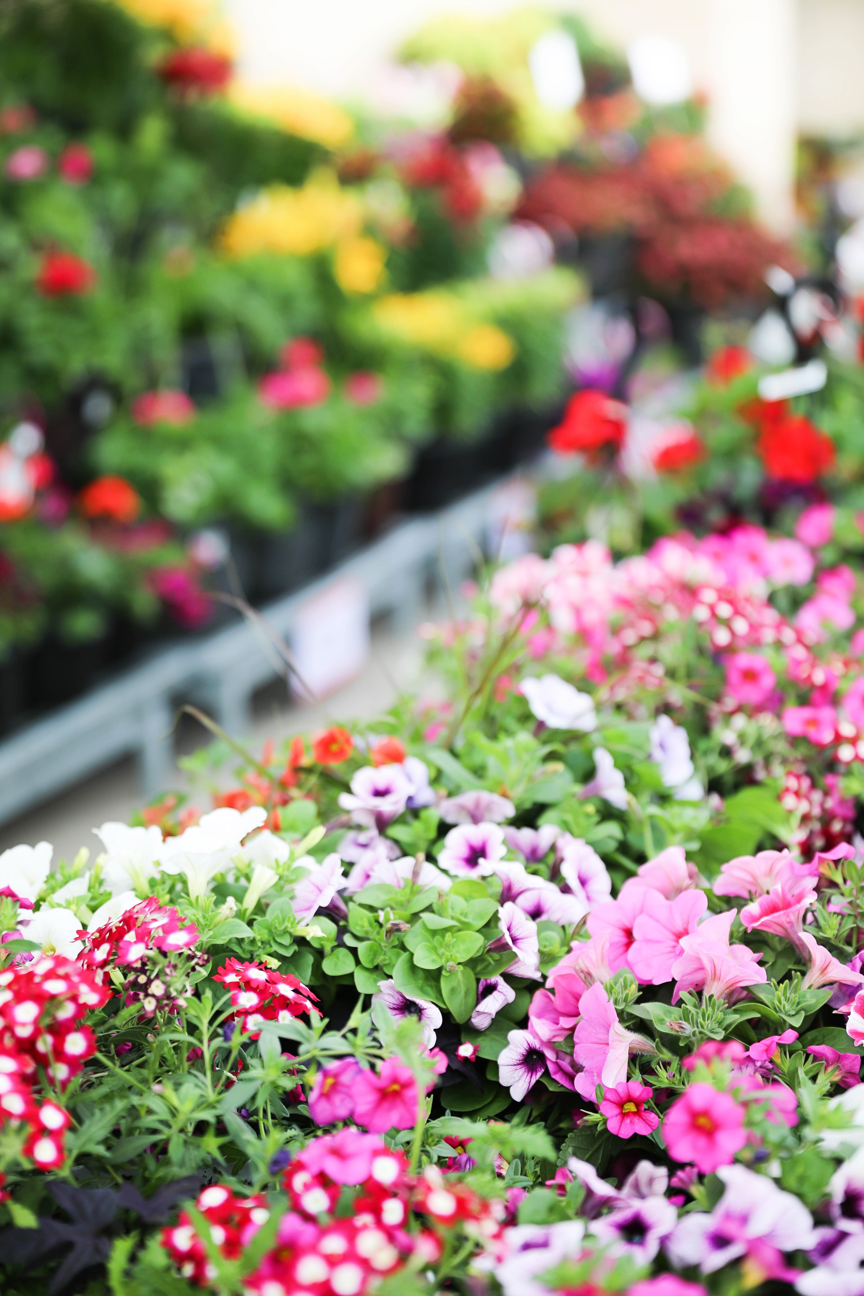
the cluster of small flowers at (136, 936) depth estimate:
0.889 m
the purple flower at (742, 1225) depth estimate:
0.803 m
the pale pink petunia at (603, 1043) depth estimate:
0.893 m
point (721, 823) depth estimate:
1.080 m
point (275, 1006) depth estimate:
0.905 m
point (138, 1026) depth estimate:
0.898 m
